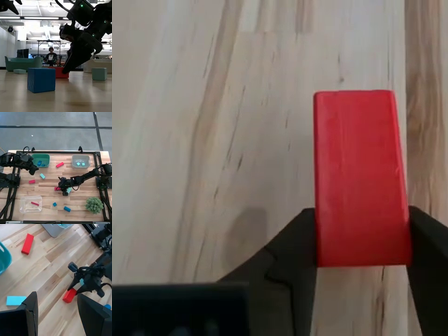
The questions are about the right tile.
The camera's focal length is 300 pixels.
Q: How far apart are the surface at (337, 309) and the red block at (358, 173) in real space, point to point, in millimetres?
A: 55 millimetres
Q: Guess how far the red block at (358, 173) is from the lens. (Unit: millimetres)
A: 96 millimetres
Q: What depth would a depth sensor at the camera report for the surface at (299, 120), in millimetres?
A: 142 millimetres
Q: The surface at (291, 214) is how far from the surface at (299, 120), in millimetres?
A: 44 millimetres
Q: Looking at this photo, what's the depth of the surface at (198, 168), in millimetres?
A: 146 millimetres
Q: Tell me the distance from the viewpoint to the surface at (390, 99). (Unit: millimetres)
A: 102 millimetres
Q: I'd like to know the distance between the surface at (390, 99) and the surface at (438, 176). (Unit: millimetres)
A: 43 millimetres
